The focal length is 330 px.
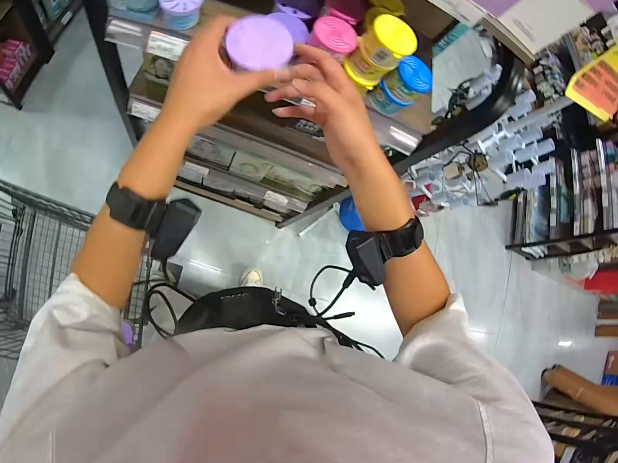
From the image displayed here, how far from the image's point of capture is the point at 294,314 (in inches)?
19.59

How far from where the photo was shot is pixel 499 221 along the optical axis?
6.731 feet

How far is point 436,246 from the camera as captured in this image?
75.85 inches

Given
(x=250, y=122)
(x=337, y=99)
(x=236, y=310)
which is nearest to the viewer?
(x=337, y=99)

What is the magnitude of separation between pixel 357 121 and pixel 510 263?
2.309m

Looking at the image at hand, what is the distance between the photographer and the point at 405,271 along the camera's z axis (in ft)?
1.299

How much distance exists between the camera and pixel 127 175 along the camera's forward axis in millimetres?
294

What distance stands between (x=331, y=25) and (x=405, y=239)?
32.2cm

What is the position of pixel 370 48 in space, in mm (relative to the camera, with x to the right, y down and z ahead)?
(93, -255, 413)

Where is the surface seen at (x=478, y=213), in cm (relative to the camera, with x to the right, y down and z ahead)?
(111.2, -9.5, 197.8)

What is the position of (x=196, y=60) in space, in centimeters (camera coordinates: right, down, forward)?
(-11.3, -17.3, 29.3)

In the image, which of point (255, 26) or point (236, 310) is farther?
point (236, 310)

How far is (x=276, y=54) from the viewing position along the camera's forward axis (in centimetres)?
32.6

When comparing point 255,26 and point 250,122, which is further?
point 250,122

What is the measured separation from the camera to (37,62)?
113.6 centimetres

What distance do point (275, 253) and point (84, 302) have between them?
4.183ft

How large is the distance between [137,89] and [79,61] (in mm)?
1147

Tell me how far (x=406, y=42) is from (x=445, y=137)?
0.678ft

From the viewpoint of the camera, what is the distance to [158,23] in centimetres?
42.0

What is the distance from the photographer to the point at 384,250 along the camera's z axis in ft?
1.258

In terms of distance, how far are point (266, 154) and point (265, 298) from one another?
1.569ft

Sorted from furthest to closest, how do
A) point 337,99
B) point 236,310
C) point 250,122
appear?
point 250,122 → point 236,310 → point 337,99
